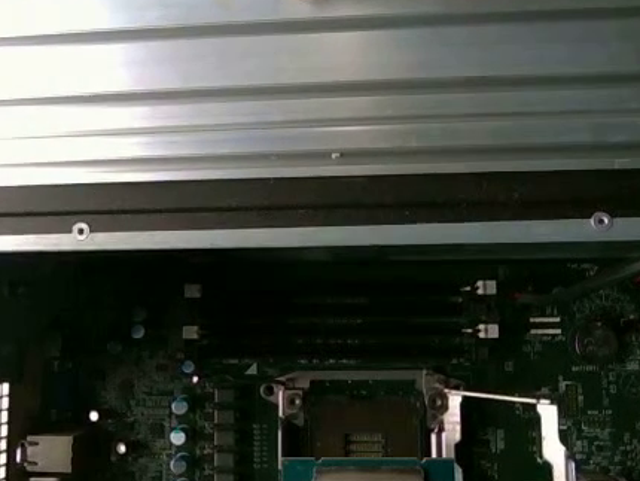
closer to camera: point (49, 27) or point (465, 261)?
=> Point (465, 261).
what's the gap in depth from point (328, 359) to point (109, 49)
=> ~5.0 cm.
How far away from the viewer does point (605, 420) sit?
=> ~28.9 cm.
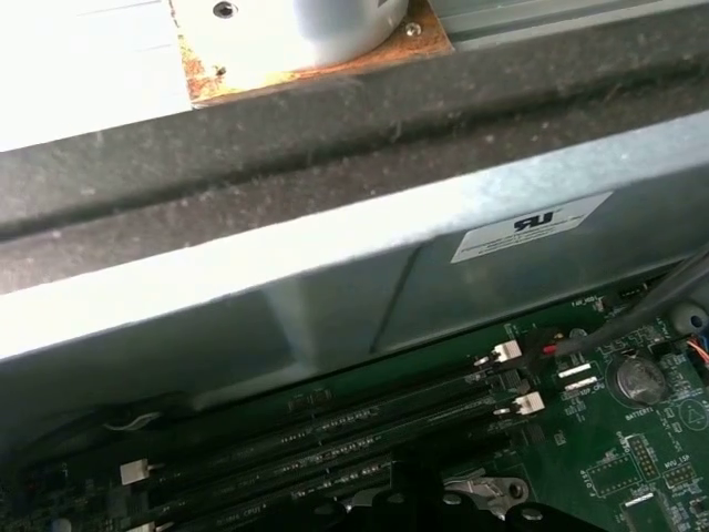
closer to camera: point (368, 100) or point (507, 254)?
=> Point (368, 100).
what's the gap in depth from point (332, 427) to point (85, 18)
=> ~9.8 cm.
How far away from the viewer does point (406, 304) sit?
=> ~11.6 cm.
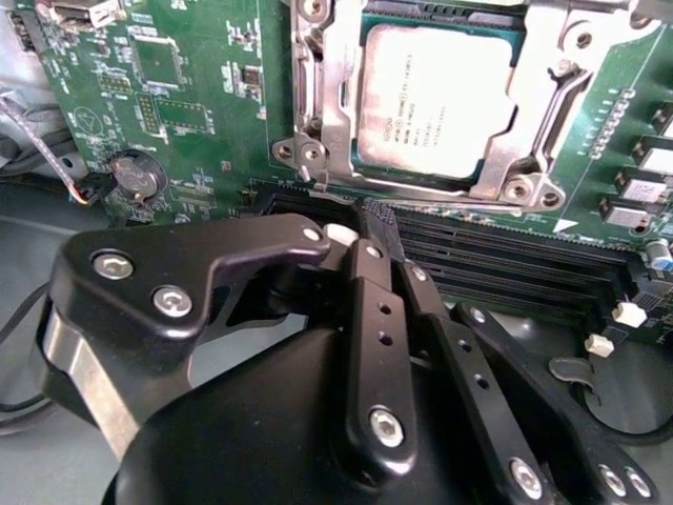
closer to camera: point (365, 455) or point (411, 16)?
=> Point (365, 455).
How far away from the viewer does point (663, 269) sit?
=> ~13.9 cm.
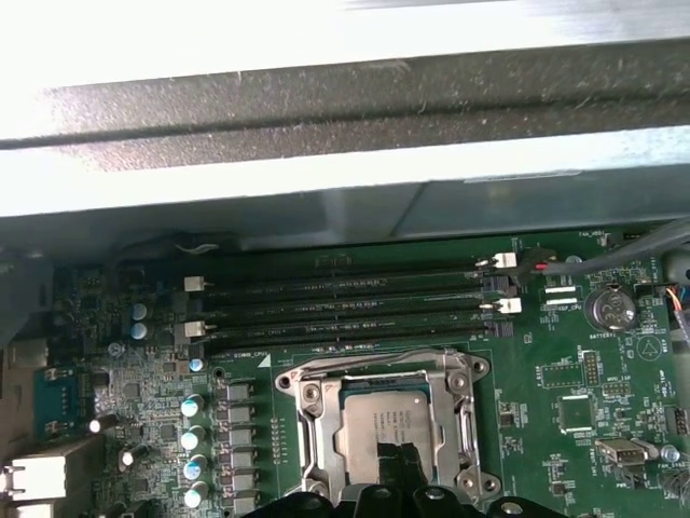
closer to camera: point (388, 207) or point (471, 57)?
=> Point (471, 57).
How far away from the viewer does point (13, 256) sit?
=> ~15.3 cm.
